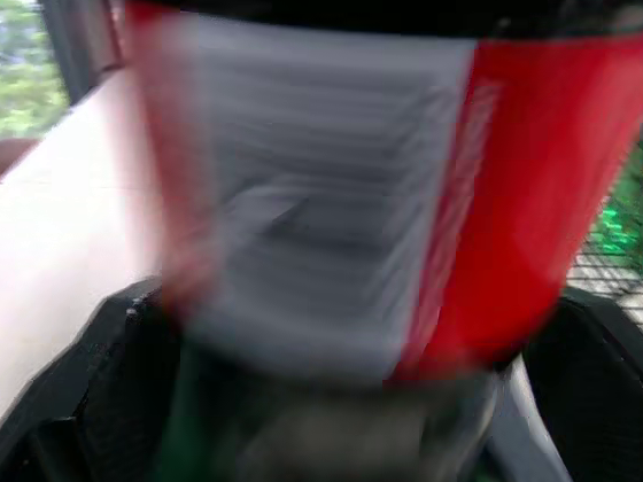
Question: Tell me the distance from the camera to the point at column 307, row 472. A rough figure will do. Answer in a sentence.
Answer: I'd say 7cm.

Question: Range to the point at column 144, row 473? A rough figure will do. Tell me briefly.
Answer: 7cm.

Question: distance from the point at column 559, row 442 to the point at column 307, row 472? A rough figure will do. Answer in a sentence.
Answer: The distance is about 4cm.

